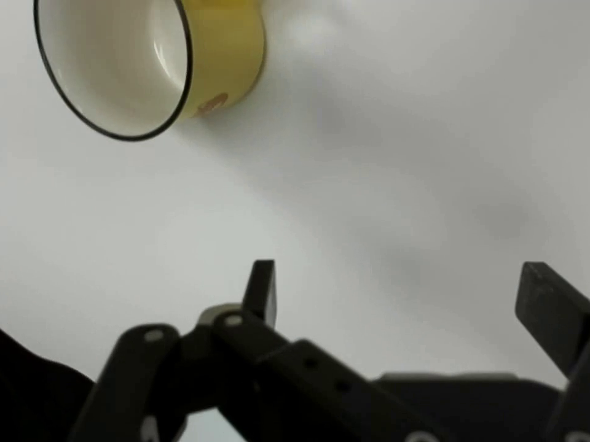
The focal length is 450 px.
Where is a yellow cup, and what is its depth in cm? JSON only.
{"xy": [152, 60], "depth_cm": 27.6}
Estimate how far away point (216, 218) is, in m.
0.346
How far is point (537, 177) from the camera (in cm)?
25.1
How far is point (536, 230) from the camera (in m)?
0.262
